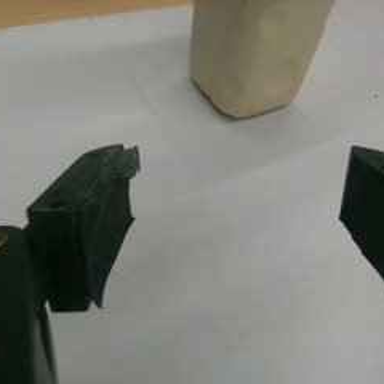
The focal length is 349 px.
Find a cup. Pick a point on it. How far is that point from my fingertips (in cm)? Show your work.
Where the fingertips would meet: at (235, 177), depth ~ 10.8 cm
Cup: at (256, 53), depth ~ 23.6 cm
Forward = object depth - fingertip depth = 23.6 - 10.8 = 12.8 cm
Right of the fingertips ~ 2.1 cm
Down from the fingertips ~ -9.0 cm
Straight-line distance = sqrt(forward**2 + right**2 + down**2) = sqrt(12.8**2 + 2.1**2 + (-9.0)**2) = 15.8 cm
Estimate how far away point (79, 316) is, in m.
0.183
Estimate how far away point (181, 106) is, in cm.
29.3
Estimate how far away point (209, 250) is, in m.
0.219
